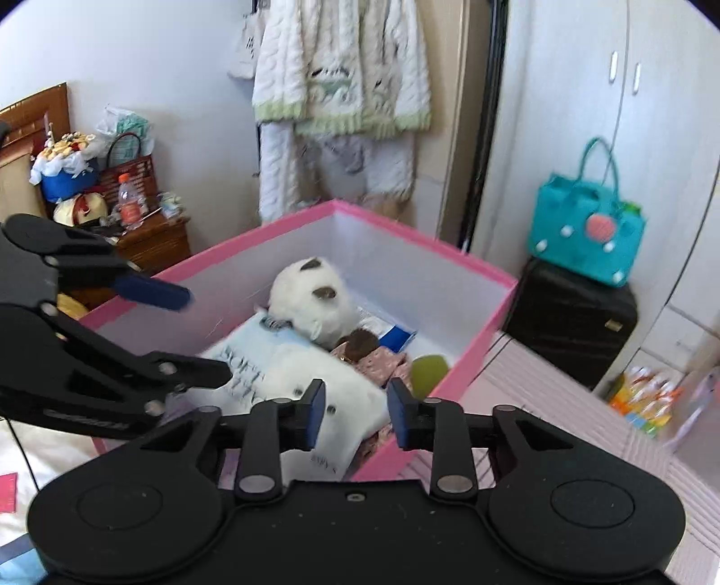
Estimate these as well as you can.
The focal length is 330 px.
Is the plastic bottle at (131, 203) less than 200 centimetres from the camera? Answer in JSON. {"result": true}
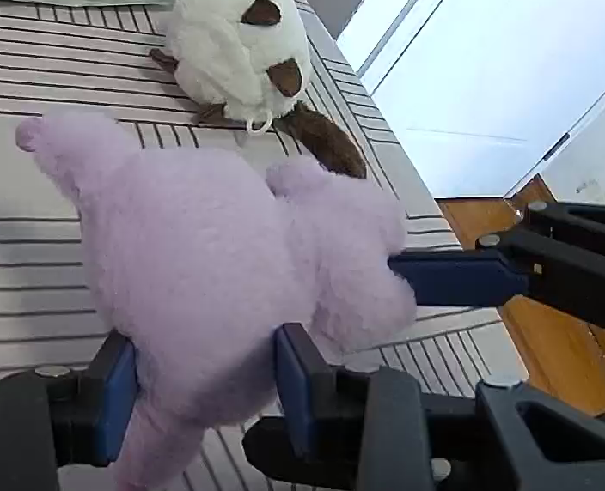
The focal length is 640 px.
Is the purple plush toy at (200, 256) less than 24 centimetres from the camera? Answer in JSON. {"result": true}
